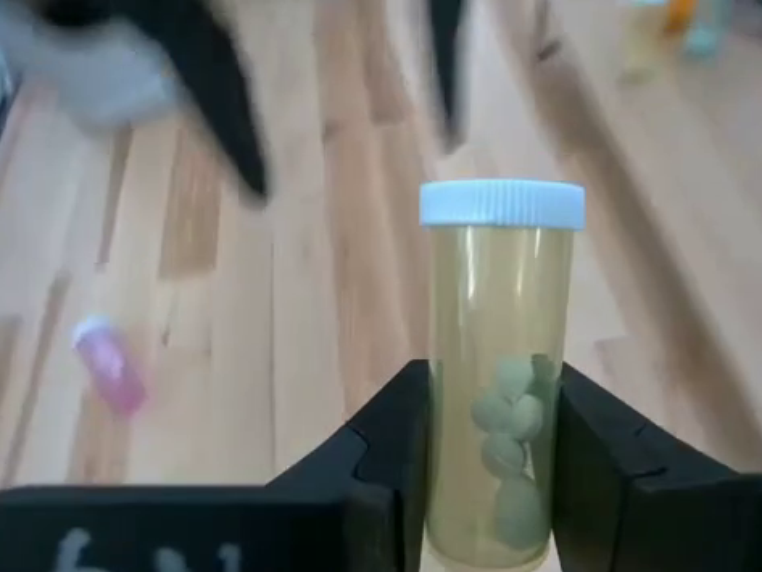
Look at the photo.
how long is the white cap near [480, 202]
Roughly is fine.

26 millimeters

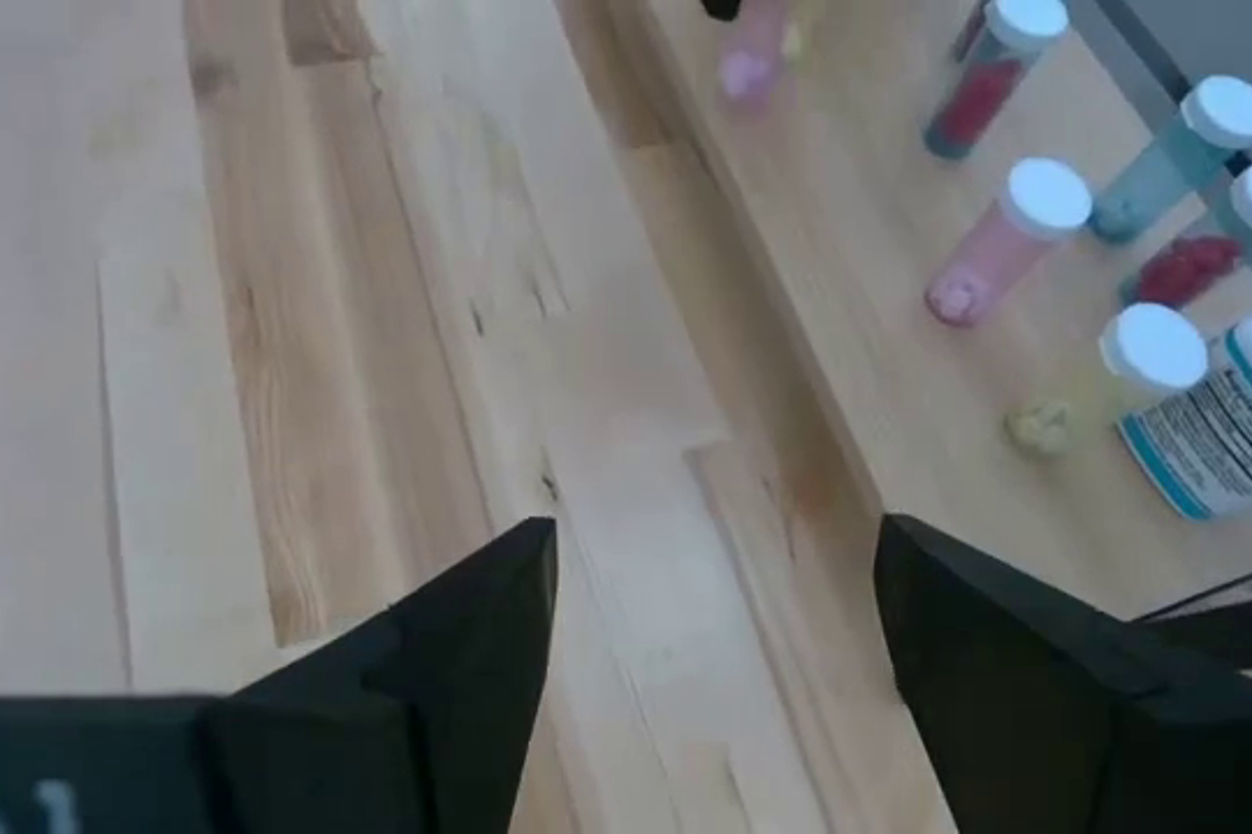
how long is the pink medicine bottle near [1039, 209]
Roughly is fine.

64 millimeters

